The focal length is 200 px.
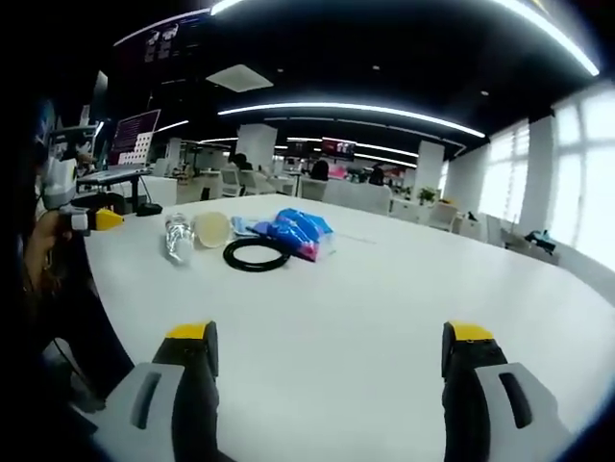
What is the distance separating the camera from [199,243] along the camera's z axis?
0.364 metres

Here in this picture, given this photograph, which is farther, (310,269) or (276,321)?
(310,269)

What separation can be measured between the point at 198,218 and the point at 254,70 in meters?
3.849

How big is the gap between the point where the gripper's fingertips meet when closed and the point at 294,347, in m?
0.090

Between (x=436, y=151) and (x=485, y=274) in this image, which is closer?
(x=485, y=274)

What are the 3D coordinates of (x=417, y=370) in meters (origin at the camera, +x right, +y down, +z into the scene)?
(0.094, 0.140, 0.162)

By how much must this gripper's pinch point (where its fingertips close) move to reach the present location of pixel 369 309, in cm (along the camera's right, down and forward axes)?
(4.8, 4.8, 13.9)

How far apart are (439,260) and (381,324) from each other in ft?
1.305

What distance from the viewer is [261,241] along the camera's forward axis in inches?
16.64

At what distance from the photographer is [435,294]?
1.084 feet

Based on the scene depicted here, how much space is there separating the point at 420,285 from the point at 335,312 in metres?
0.201

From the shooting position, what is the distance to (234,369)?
13.7cm

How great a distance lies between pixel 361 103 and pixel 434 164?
2.926 m

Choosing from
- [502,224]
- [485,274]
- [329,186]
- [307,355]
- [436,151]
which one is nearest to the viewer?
[307,355]

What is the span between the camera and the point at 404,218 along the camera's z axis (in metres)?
3.062

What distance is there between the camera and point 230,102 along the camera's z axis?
4028 mm

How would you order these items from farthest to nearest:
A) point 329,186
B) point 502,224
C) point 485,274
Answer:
1. point 502,224
2. point 329,186
3. point 485,274

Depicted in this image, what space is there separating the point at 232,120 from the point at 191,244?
6.607 metres

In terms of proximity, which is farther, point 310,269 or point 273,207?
point 273,207

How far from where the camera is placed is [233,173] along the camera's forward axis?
3219 millimetres

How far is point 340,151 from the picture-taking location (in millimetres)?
3411

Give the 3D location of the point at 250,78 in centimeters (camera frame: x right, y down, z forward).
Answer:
(-148.2, -303.1, 287.4)

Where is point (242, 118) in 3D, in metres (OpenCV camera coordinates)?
(-2.552, -3.519, 5.072)

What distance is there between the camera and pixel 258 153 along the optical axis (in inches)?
215.30

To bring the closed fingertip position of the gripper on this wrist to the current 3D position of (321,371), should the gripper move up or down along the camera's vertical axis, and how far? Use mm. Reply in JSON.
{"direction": "down", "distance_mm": 69}

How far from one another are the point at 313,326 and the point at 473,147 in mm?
6275

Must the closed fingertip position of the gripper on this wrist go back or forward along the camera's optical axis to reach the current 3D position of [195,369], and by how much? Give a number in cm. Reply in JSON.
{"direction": "back", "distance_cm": 7.8}
